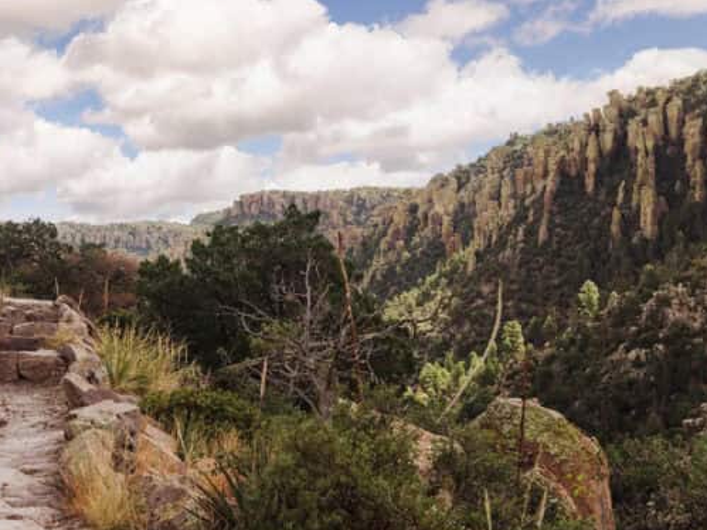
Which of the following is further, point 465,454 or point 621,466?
point 621,466

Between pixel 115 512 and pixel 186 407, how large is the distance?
3735 millimetres

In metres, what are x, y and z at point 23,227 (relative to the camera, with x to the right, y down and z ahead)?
(-11.70, -1.27, 25.32)

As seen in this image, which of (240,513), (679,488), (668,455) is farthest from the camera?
(668,455)

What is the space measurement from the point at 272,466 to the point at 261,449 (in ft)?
5.49

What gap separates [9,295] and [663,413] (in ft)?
145

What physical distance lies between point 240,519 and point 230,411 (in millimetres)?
4541

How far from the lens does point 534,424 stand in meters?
14.6

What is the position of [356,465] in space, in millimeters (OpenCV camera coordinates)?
(-18, 1316, 5278)

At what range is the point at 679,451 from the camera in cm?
1917

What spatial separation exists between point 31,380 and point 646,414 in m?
49.1

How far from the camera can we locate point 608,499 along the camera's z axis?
1535 cm

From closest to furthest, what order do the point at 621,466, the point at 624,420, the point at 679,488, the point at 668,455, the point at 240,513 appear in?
the point at 240,513, the point at 679,488, the point at 668,455, the point at 621,466, the point at 624,420

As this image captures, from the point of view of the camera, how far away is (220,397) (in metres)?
10.2

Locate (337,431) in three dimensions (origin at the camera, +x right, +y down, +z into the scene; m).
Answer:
(-0.16, 1.25, 5.98)

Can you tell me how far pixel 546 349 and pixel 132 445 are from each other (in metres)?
60.9

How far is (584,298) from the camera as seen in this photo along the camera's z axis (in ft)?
259

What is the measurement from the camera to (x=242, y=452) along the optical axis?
743 centimetres

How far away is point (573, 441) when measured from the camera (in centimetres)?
1472

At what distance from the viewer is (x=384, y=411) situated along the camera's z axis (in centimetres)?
725

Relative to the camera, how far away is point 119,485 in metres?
6.52

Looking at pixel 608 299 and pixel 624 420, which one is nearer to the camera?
pixel 624 420

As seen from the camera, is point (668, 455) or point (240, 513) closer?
point (240, 513)
